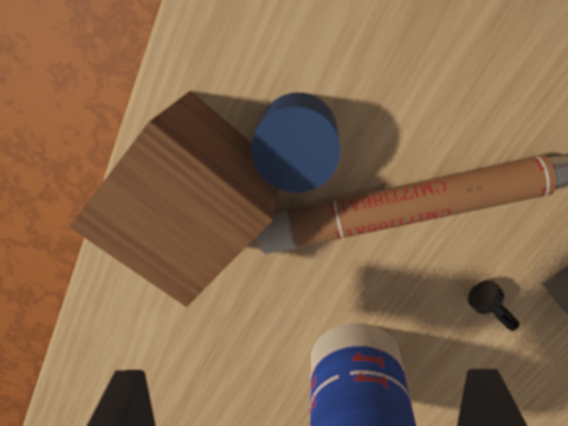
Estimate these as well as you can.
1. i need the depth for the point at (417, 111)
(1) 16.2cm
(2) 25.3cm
1
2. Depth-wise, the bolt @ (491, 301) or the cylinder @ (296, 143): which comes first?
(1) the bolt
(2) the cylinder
2
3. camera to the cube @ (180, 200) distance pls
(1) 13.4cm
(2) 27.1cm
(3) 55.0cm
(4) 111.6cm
1
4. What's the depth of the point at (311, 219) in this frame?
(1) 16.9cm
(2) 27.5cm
1
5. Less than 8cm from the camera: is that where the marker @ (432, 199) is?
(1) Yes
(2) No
2
